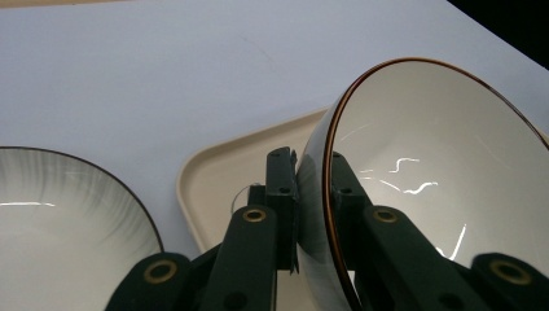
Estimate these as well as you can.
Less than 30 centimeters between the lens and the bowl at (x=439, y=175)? yep
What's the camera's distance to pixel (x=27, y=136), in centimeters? 19.5 centimeters
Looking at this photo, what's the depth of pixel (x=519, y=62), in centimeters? 43.3 centimeters
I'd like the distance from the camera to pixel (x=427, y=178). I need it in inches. 5.2 inches
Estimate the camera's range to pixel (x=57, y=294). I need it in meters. 0.144 meters
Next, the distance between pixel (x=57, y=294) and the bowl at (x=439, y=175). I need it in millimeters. 199 millimeters
